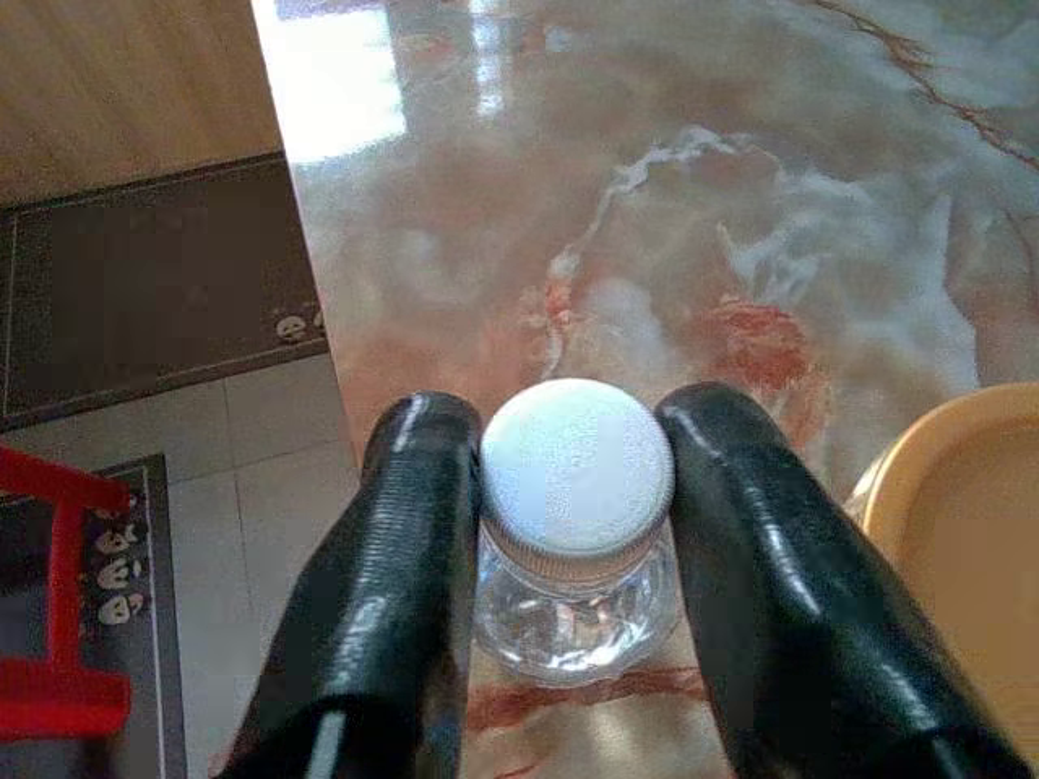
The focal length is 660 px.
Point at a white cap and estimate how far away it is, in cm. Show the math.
Pixel: (575, 455)
Endpoints: (577, 380), (577, 580)
Apparent span = 580 - 380 = 200 px
Physical span ≈ 2.9 cm
Distance from the camera = focal length · physical span / apparent span = 660 · 2.9 / 200 = 9.6 cm
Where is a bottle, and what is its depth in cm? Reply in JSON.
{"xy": [578, 576], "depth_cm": 9.3}
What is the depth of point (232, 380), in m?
1.074
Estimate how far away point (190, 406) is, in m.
1.053
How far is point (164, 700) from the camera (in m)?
0.871
